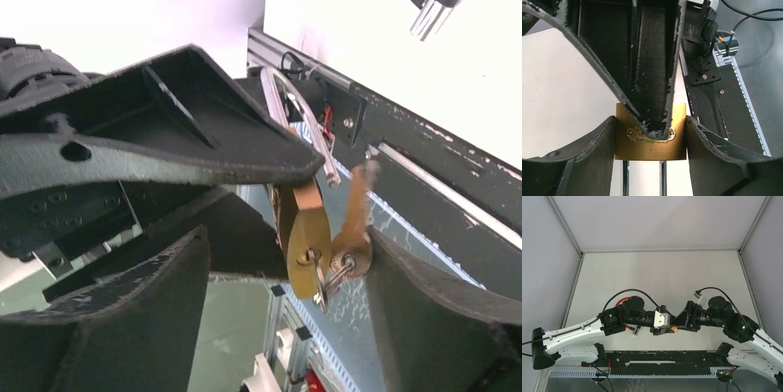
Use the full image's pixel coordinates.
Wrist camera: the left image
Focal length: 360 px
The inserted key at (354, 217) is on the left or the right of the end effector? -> The inserted key at (354, 217)? right.
